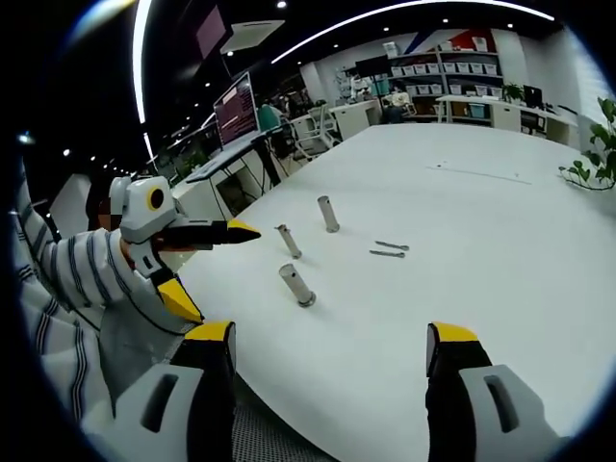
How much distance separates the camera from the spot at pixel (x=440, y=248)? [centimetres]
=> 25.5 centimetres
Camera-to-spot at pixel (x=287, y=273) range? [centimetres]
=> 22.6 centimetres
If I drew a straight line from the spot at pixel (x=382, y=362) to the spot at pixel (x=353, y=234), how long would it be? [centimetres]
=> 21.6 centimetres
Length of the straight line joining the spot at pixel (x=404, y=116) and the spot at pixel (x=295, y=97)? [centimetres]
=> 341.0 centimetres
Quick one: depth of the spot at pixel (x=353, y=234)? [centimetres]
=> 34.4 centimetres
